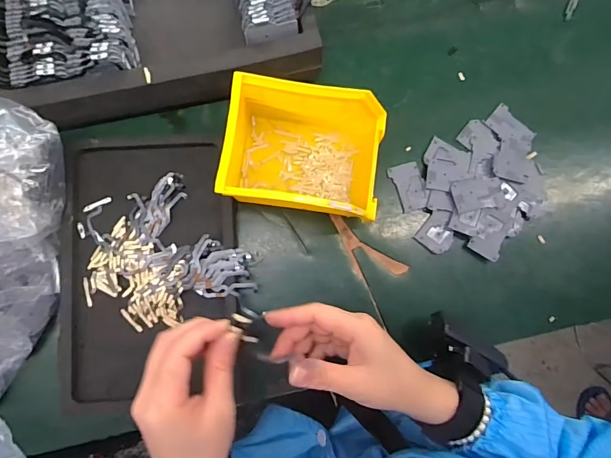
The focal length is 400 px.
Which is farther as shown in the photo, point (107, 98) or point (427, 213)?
point (427, 213)

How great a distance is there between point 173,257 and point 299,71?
0.21m

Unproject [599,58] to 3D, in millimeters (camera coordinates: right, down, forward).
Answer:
(303, -176, 410)

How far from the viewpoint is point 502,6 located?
421mm

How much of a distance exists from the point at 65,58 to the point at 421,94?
0.33 m

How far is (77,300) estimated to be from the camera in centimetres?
35.6

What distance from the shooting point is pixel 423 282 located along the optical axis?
389mm

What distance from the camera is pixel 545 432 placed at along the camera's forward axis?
29.7cm

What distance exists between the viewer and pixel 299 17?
14.26 inches

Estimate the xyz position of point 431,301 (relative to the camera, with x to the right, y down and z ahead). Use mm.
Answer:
(122, 70, 382)

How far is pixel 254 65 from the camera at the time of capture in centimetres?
35.2

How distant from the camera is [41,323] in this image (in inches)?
14.05

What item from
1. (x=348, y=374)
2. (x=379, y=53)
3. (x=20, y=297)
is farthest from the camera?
(x=379, y=53)

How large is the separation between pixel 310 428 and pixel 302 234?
0.901 ft

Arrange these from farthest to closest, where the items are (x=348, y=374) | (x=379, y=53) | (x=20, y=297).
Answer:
1. (x=379, y=53)
2. (x=20, y=297)
3. (x=348, y=374)

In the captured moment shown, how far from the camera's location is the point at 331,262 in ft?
1.28

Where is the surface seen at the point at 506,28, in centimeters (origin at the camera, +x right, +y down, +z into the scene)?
(21.3, -21.2, 42.0)

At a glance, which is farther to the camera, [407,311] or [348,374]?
[407,311]

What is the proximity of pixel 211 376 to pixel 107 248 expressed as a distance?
17.0 cm

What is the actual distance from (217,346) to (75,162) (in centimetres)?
22.9

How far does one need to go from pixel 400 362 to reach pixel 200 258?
0.636 feet

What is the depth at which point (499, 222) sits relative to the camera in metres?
0.38
